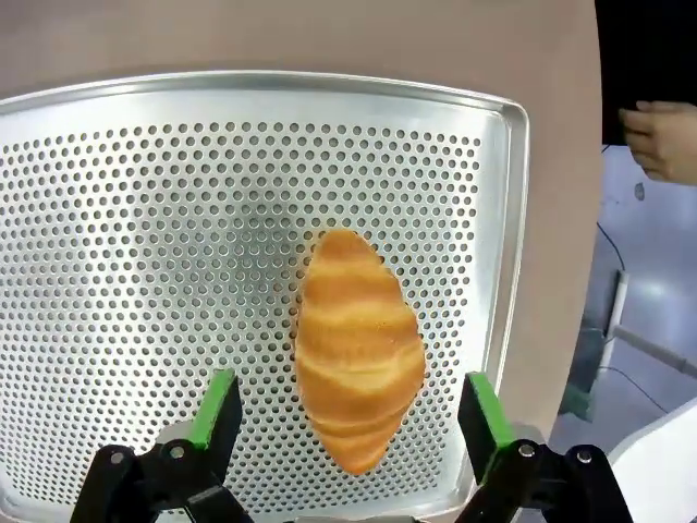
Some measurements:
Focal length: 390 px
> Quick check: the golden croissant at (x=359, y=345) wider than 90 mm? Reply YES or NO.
NO.
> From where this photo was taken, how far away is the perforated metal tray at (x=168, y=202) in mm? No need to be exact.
About 184 mm.
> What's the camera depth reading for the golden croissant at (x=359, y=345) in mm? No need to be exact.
About 178 mm.
